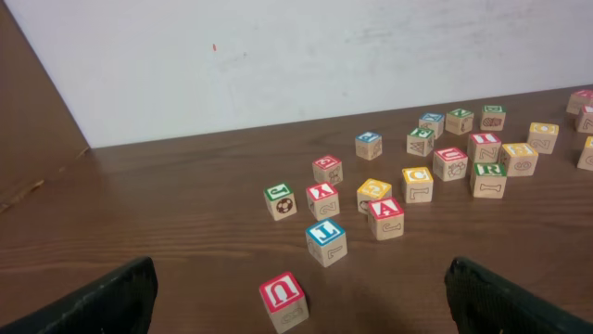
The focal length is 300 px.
Does the block at (281, 291) lie on the left-hand or right-hand side of the gripper?
Answer:
left
In the robot's wrist image, does the tool tip move up or down to aim at the block at (281, 291)?
Answer:
down
Going 30cm along the direction the fingers point: short of the block at (281, 291) still? Yes or no?
Answer:
no
